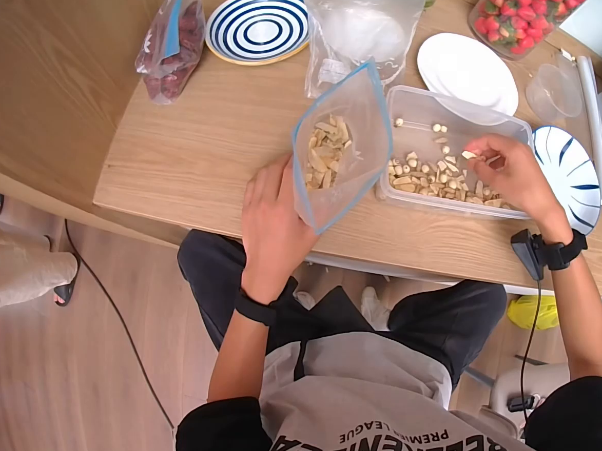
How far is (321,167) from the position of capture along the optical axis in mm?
347

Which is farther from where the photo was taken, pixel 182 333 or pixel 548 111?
pixel 182 333

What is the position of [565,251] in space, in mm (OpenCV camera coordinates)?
(299, 30, 267)

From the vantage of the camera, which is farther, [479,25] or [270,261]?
[479,25]

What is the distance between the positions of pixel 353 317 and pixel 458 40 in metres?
0.595

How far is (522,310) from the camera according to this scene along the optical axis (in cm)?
114.4

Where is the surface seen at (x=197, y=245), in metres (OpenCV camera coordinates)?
(-0.236, 0.043, 0.683)

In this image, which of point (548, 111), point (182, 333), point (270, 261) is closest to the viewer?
point (270, 261)

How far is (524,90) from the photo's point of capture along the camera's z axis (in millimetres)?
442

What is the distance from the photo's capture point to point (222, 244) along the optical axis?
2.149 feet

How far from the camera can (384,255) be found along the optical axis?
0.387m

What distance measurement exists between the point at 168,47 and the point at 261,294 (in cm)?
30.8

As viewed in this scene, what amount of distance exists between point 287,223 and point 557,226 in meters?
0.309

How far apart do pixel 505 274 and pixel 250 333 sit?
35.7cm

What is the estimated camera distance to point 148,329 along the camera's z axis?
1159 millimetres

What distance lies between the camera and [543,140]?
0.408 metres

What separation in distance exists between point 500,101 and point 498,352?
1286mm

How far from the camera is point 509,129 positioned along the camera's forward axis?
40.4cm

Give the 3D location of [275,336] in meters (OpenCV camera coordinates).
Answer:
(-0.053, 0.202, 0.560)

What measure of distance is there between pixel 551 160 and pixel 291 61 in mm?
470

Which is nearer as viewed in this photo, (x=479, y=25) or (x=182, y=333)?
(x=479, y=25)

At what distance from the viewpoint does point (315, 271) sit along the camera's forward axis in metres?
1.223

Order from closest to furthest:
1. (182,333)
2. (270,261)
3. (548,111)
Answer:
1. (270,261)
2. (548,111)
3. (182,333)
